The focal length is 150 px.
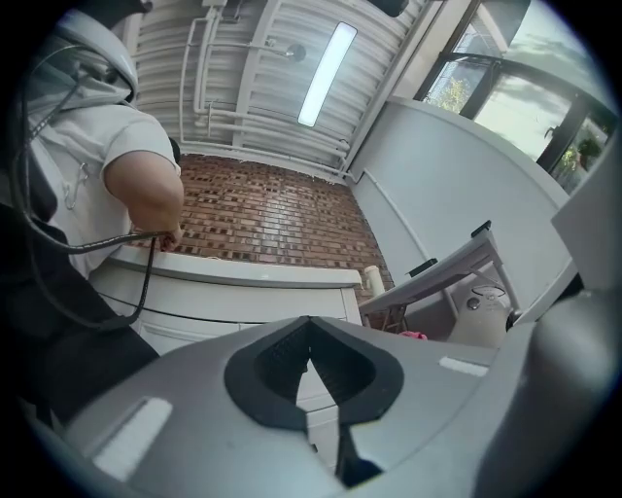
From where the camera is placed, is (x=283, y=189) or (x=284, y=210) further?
(x=283, y=189)

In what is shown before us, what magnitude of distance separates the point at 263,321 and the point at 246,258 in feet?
2.285

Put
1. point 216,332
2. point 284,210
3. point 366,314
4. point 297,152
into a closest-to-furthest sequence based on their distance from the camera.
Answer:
point 216,332 → point 366,314 → point 284,210 → point 297,152

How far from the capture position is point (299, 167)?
2079 millimetres

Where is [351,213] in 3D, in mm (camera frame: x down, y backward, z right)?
(-419, -1805, 506)

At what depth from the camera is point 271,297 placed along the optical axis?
1.221 ft

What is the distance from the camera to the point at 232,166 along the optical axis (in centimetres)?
151.7

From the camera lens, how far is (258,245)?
1032 mm

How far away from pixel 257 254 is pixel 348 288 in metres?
0.725

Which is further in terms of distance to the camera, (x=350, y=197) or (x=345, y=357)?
(x=350, y=197)

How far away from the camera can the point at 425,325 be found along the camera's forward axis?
870 mm

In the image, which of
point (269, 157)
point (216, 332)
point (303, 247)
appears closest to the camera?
point (216, 332)

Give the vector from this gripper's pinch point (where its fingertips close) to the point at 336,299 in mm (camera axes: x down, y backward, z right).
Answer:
(110, -324, 70)

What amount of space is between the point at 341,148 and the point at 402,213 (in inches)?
60.26

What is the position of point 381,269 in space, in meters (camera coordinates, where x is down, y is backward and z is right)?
(0.237, -1.379, 0.701)

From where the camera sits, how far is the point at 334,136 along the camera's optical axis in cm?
203.1

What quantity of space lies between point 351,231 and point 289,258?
0.815m

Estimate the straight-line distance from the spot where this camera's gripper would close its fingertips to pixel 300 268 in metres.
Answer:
0.304

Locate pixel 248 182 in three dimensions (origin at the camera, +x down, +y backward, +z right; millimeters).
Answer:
(-689, -1432, -680)

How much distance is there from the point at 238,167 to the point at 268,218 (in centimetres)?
92.7

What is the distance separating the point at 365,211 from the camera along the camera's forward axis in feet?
6.157

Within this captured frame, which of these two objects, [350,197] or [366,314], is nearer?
[366,314]

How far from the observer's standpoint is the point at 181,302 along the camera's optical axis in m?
0.274

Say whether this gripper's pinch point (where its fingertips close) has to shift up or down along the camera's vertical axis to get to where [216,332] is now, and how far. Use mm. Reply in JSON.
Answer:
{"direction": "down", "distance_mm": 144}

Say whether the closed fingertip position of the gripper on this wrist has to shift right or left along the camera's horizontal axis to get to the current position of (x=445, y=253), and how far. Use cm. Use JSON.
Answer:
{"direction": "right", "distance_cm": 101.8}

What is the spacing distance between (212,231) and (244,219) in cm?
27.2

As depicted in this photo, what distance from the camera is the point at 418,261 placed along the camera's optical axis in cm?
110.8
